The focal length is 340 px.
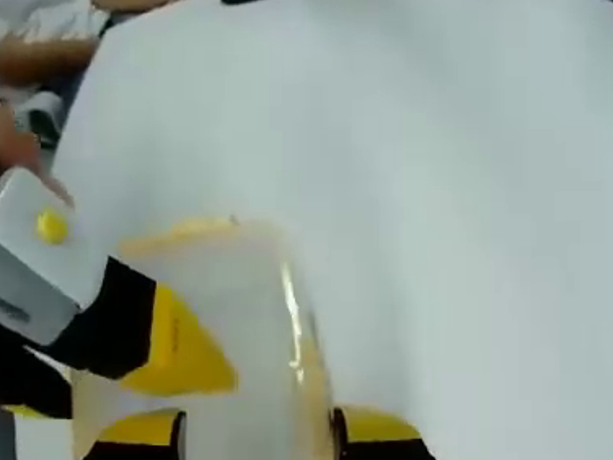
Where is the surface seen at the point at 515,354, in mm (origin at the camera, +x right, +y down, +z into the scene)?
(134, 74, 177)

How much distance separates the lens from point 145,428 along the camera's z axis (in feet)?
0.259

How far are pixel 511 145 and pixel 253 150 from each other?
0.213 metres

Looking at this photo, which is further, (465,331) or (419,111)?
(419,111)

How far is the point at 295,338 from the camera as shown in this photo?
0.197 metres

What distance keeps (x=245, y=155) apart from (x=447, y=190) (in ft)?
0.505

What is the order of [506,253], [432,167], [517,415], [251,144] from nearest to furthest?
[517,415] < [506,253] < [432,167] < [251,144]

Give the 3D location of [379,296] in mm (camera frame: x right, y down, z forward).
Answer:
(45, 39, 204)

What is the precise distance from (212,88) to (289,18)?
0.476 feet

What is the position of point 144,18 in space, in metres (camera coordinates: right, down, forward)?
(-0.239, -0.339, 0.427)

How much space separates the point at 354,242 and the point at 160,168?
16.9 cm

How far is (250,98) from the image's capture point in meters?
0.293

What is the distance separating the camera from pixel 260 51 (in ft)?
1.076

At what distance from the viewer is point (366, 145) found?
0.256 meters

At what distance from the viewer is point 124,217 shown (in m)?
0.250

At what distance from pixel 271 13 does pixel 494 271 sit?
1.224ft

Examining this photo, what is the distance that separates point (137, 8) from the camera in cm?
71.7

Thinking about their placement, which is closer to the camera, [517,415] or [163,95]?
[517,415]

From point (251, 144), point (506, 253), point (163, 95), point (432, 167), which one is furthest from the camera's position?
point (163, 95)

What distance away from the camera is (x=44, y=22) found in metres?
0.521

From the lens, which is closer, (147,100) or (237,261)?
(237,261)

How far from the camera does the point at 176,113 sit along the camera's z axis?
298mm

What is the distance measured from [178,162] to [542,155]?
0.308m
